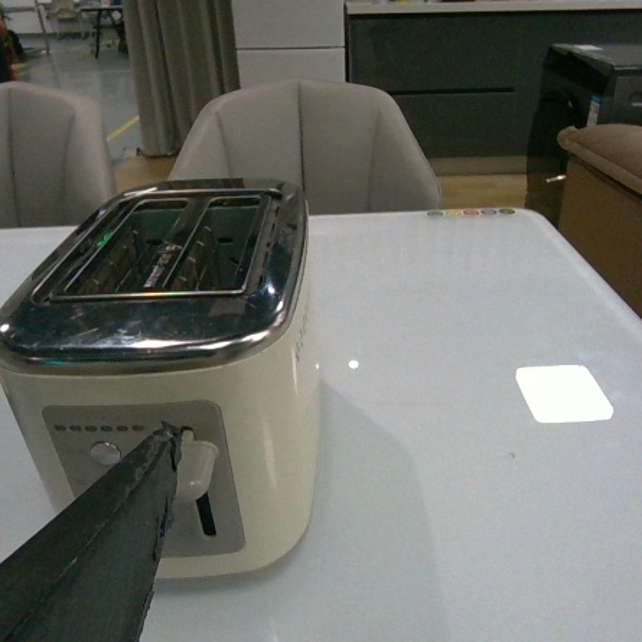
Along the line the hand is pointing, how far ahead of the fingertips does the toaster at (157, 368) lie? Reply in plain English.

13.0cm ahead.

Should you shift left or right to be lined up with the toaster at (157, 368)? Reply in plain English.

Left.

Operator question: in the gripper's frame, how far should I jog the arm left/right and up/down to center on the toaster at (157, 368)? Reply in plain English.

Move the gripper 9.2cm to the left and 8.3cm down.

